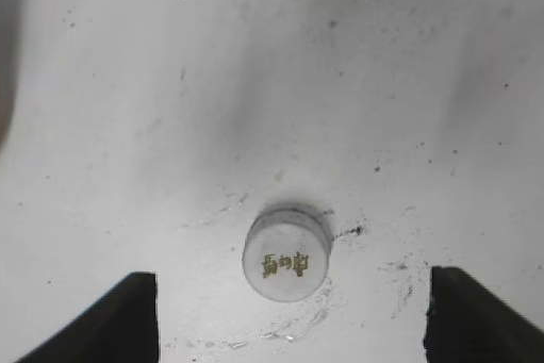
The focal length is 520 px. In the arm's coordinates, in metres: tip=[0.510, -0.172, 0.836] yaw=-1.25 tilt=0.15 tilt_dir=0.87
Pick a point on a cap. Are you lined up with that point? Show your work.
Cap: at (287, 257)
Going straight down, the gripper lands at: (303, 233)
Offset right in the image ≈ -0.005 m
Offset up in the image ≈ -0.008 m
Image right, in the arm's axes = (cos(yaw), sin(yaw)) = (cos(-1.25), sin(-1.25)) = (0.315, -0.949)
Image up, in the arm's axes = (-sin(yaw), cos(yaw)) = (0.949, 0.315)
Move = offset right × image right + offset up × image up = -0.005 × (0.315, -0.949) + (-0.008) × (0.949, 0.315) = (-0.009, 0.002) m
New position = tip + move = (0.510, -0.172) + (-0.009, 0.002) = (0.501, -0.170) m
Length of the move = √((-0.009)² + 0.002²) = 0.009 m
Lined up (within 0.02 m)? 0.009 < 0.02, so yes
